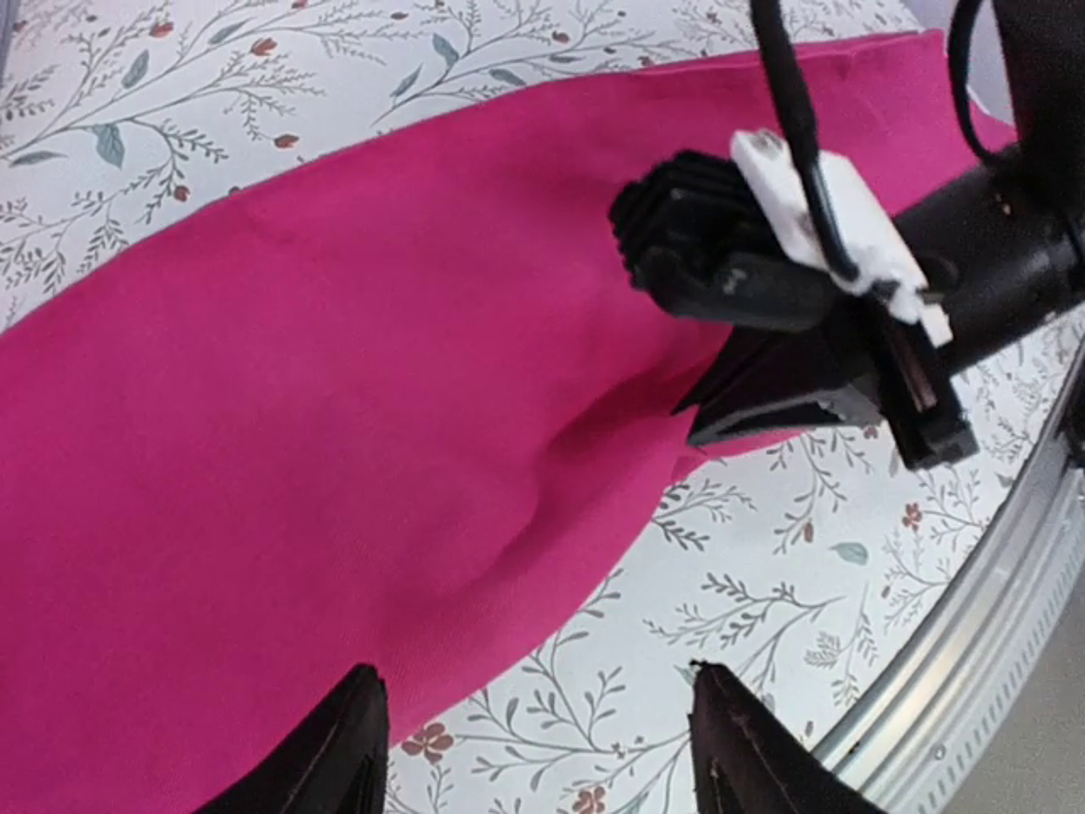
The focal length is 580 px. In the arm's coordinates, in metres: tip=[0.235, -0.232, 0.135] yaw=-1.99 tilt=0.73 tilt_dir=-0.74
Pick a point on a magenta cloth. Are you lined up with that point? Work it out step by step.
Magenta cloth: pixel (348, 423)
Going straight down, the gripper lands at: (458, 615)
Error right in the picture ≈ -0.042 m
Error up in the picture ≈ 0.070 m
Picture right, in the arm's axes = (cos(yaw), sin(yaw)) = (cos(-1.99), sin(-1.99)) = (-0.407, -0.913)
Picture up, in the arm's axes = (-sin(yaw), cos(yaw)) = (0.913, -0.407)
Move = error right × picture right + error up × picture up = -0.042 × (-0.407, -0.913) + 0.070 × (0.913, -0.407) = (0.081, 0.010) m
Target = tip + move = (0.235, -0.232) + (0.081, 0.010) = (0.316, -0.222) m
Length of the move = √(0.081² + 0.010²) = 0.082 m
Lined up (within 0.02 m)? 0.082 ≥ 0.02, so no
